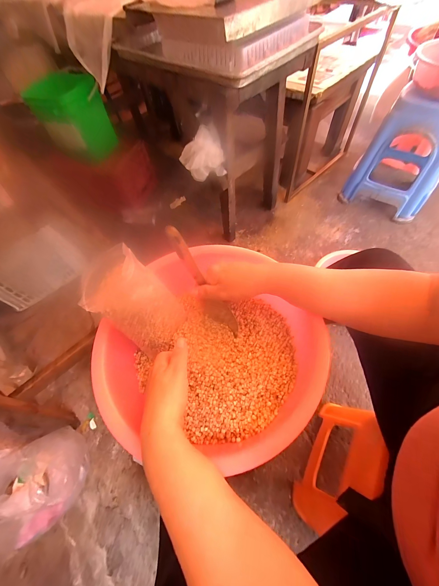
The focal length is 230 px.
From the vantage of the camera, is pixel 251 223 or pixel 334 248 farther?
pixel 251 223

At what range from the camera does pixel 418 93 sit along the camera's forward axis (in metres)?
0.81

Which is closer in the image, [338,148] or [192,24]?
[192,24]

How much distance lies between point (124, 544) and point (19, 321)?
88.6cm

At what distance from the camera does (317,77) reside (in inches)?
38.13

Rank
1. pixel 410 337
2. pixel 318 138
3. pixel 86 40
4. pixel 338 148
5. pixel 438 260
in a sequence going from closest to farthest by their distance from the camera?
pixel 410 337, pixel 86 40, pixel 438 260, pixel 338 148, pixel 318 138

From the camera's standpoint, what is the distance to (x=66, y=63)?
46.84 inches

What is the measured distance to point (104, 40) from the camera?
77.0cm

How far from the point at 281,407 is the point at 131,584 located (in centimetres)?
63.4

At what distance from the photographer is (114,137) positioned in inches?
43.03

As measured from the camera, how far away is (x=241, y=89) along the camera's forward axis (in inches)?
23.41

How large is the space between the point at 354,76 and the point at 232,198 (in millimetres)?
800

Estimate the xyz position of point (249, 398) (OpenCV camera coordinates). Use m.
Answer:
(0.043, 0.148, 0.320)

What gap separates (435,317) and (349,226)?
3.179ft

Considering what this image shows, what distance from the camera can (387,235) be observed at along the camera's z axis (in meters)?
1.06

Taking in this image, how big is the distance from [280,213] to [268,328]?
0.90m

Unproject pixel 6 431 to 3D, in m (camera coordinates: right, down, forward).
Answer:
(-0.550, 0.357, 0.590)

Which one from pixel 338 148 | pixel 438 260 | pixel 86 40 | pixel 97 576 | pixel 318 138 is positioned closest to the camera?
pixel 97 576

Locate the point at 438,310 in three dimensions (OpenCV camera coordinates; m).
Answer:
(0.249, 0.019, 0.259)

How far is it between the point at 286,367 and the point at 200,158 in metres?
0.70

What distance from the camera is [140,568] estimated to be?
549 mm

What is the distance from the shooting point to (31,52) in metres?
1.30
